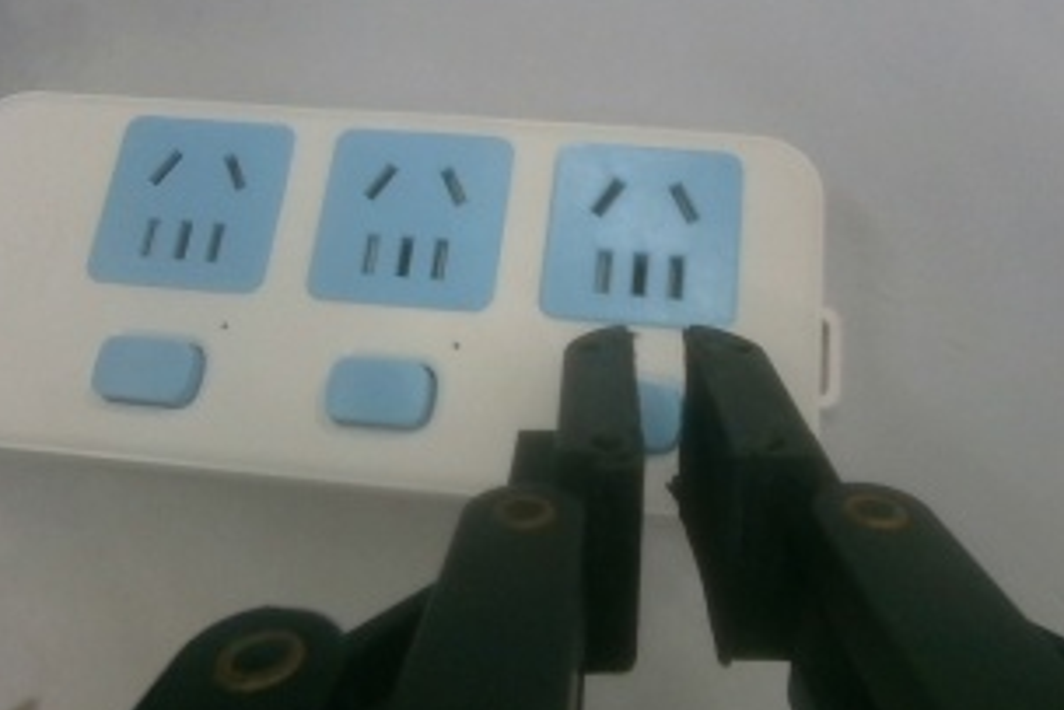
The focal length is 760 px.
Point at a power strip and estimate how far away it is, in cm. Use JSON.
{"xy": [264, 292], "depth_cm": 13.5}
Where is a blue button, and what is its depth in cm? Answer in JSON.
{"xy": [152, 368], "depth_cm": 13.1}
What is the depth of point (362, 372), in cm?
13.0
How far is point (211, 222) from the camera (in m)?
0.139
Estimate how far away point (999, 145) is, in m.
0.169
